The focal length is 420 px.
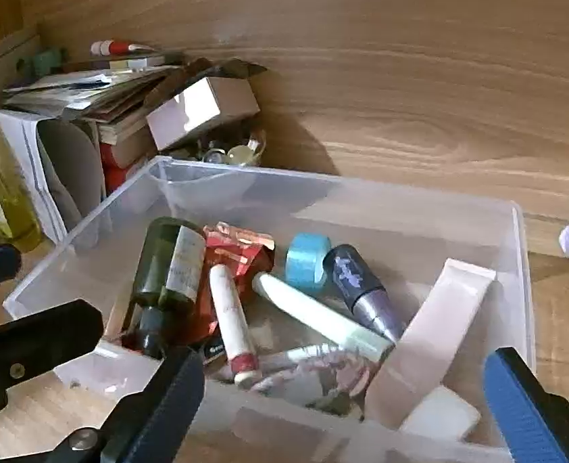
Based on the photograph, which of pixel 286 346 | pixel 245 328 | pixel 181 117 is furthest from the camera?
pixel 181 117

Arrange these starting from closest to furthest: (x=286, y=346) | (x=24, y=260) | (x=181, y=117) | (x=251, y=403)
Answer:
(x=251, y=403) < (x=286, y=346) < (x=181, y=117) < (x=24, y=260)

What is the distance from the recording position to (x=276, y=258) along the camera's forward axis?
297 mm

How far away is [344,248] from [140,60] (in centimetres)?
25.0

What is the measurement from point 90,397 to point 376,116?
0.305 meters

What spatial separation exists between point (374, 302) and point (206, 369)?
0.104 meters

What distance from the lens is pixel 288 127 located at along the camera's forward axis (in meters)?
0.380

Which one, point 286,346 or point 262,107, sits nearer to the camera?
point 286,346

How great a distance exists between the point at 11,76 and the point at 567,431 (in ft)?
1.770

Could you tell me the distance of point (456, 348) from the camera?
0.202 meters

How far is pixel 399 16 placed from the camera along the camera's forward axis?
283 mm

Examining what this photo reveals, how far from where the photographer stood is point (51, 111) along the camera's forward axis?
0.291 meters

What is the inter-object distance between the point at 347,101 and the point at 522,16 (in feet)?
0.535

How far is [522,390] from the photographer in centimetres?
8.2

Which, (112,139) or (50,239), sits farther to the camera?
(50,239)

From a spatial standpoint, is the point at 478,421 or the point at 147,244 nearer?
the point at 478,421

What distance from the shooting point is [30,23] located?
0.426 m

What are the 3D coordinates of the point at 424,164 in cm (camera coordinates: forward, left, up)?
(34.5, -12.0, 5.9)

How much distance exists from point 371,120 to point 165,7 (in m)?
0.229

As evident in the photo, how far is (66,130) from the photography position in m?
0.305

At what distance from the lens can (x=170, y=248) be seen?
0.248 metres

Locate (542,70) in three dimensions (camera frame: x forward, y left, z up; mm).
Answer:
(256, -190, 125)

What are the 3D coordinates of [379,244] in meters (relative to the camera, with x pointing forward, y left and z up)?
(0.276, -0.064, -0.008)
